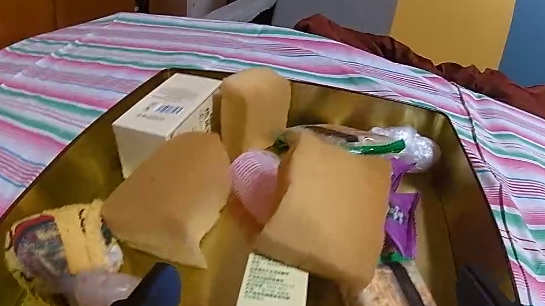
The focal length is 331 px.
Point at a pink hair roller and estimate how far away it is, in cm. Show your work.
Position in the image: (255, 183)
Edges: (249, 213), (257, 149)
Size in pixels = √((257 − 249)² + (213 − 149)²) = 64 px
Real size ≈ 4.4 cm
Distance from the camera = focal length × real size / size in pixels = 331 × 4.4 / 64 = 22.8 cm
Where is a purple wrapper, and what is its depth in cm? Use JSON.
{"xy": [400, 218], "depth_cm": 19.9}
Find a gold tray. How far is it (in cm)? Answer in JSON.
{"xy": [455, 187], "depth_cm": 24.0}
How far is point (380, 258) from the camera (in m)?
0.19
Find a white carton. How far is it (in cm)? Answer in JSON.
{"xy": [164, 121], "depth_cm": 21.4}
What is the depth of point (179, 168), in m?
0.18
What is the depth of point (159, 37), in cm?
48.5
